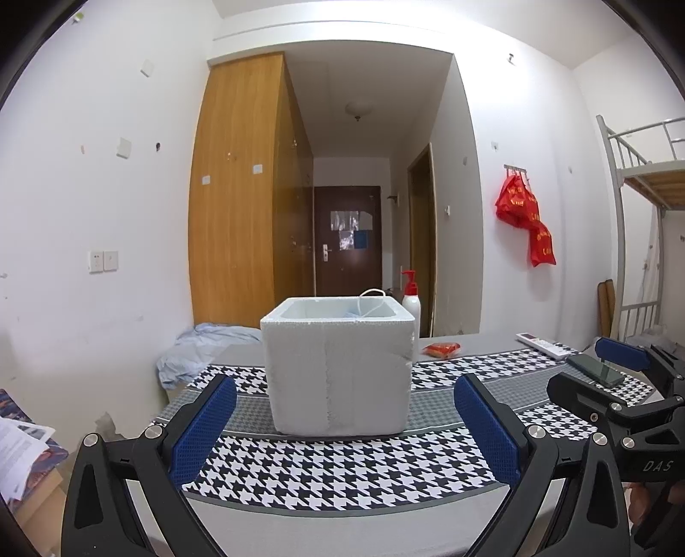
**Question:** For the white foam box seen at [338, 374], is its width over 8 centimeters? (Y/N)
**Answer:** Y

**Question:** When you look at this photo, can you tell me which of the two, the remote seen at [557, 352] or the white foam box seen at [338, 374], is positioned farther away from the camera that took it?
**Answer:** The remote

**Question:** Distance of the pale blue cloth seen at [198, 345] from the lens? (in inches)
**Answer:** 51.1 inches

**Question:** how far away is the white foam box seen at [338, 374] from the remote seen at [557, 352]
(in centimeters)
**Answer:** 54.7 centimeters

